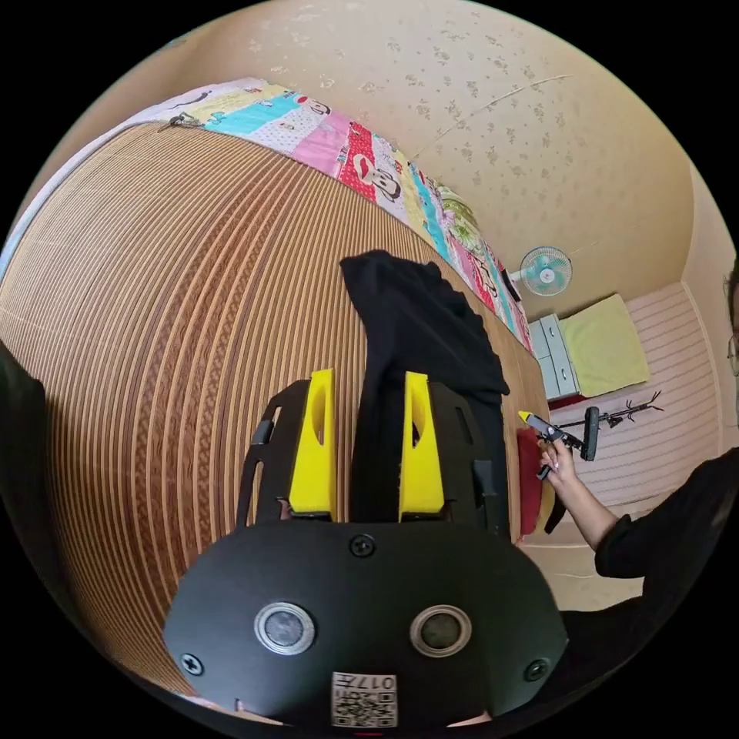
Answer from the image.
Depth-wise, of point (350, 339) and point (285, 323), the nearer is point (285, 323).
Between point (477, 209) and point (208, 497), the one more in the foreground is point (208, 497).
Ranking point (202, 342) and point (313, 240) by depth, the farther comes out as point (313, 240).
